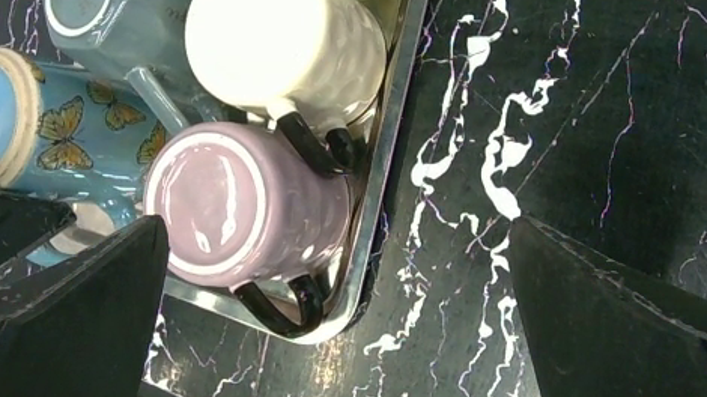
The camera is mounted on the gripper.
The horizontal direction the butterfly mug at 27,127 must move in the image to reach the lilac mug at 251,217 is right.
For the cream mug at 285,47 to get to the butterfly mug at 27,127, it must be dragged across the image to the left.
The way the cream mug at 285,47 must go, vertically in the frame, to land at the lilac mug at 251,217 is down.
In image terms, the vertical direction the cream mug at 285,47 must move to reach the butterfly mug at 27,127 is down.
